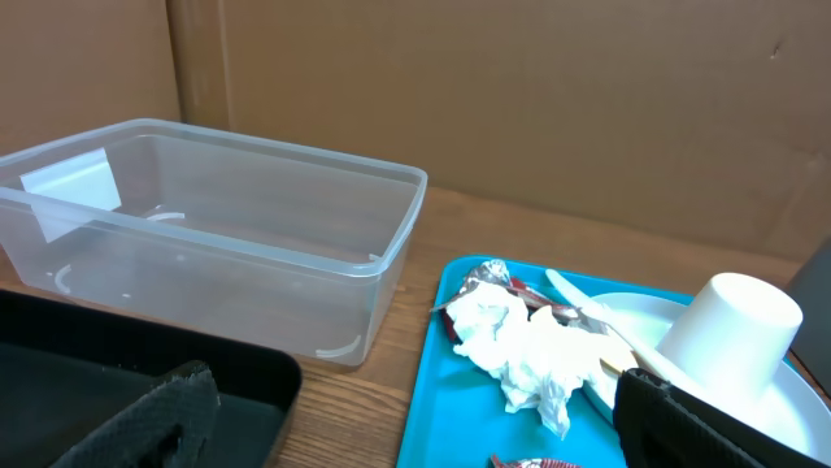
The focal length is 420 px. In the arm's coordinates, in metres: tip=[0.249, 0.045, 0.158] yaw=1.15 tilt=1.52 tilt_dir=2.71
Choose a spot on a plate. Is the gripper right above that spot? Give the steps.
Plate: pixel (795, 421)
Going straight down, the gripper lands: below the image
Gap right in the image: about 0.305 m
Gap up in the image: about 0.138 m
Image right, in the arm's axes = (cos(yaw), sin(yaw)) = (cos(1.15), sin(1.15)) = (0.408, 0.913)
Image up, in the arm's axes = (-sin(yaw), cos(yaw)) = (-0.913, 0.408)
Move = gap right * image right + gap up * image up = 0.305 * (0.408, 0.913) + 0.138 * (-0.913, 0.408) = (-0.002, 0.335) m
Target = tip + move = (0.249, 0.045) + (-0.002, 0.335) = (0.247, 0.380) m
Distance to move = sqrt((-0.002)^2 + 0.335^2) = 0.335 m
Lined up (within 0.02 m)? 0.335 >= 0.02, so no
